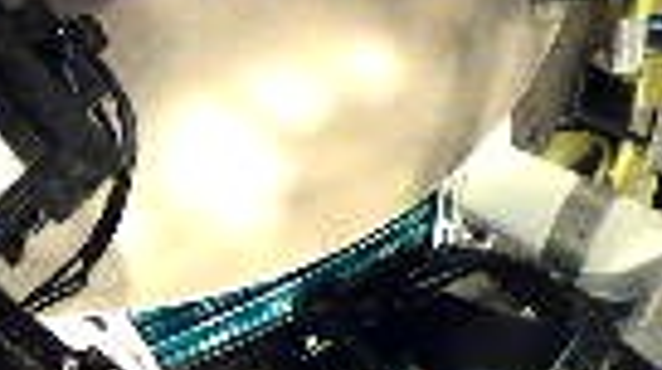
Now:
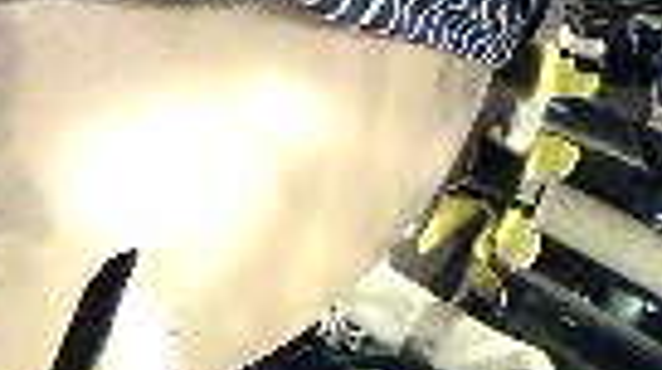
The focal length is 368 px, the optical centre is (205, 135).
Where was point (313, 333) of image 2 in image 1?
[427, 245]
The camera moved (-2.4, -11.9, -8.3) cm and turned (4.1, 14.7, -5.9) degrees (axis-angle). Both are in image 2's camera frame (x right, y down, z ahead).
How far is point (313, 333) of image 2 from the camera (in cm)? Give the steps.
Match in image 1: (427, 245)
Lens distortion: too large to triangulate
Estimated depth ≈ 49.5 cm
